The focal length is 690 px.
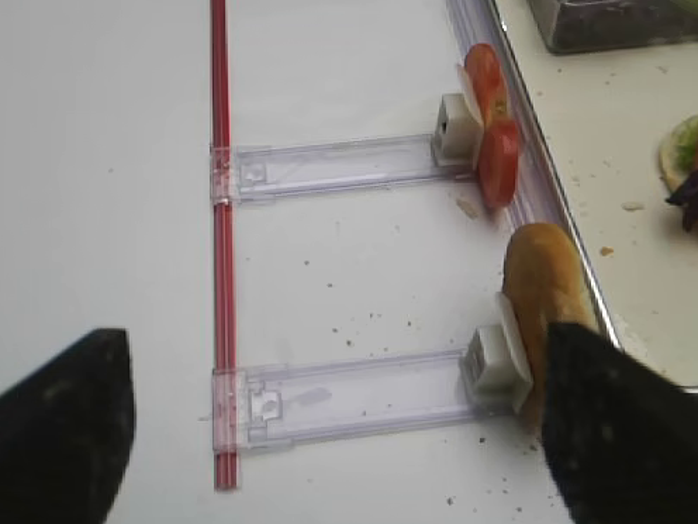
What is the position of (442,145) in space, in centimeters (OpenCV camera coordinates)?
(5.3, -6.6, 38.8)

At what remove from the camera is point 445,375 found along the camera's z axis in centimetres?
34.3

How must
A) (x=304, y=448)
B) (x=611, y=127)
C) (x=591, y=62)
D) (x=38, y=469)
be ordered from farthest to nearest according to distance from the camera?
1. (x=591, y=62)
2. (x=611, y=127)
3. (x=304, y=448)
4. (x=38, y=469)

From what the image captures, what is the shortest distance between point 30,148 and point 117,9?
0.129 m

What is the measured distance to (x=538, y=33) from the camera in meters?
0.457

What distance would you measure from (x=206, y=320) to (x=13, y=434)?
0.903ft

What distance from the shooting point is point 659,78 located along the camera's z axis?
1.433ft

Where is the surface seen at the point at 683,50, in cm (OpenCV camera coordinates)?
(21.7, -13.8, 44.8)

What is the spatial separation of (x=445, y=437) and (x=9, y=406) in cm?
26.1

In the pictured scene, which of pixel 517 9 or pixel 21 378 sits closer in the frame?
pixel 21 378

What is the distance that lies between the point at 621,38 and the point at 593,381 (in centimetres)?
40.0

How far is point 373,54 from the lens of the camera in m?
0.452

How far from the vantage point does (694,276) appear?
36.7 cm

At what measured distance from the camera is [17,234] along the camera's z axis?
1.256 ft

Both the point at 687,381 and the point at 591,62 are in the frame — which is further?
the point at 591,62

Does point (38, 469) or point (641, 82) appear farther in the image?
point (641, 82)

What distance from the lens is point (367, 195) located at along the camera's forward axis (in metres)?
0.395

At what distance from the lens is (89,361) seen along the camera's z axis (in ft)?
0.344

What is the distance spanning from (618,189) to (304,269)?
0.184m

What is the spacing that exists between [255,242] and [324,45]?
15.9cm

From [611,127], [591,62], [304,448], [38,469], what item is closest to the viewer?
[38,469]

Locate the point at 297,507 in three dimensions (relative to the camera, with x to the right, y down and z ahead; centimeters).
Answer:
(-2.3, 10.8, 31.3)

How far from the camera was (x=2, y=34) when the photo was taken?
46.2cm
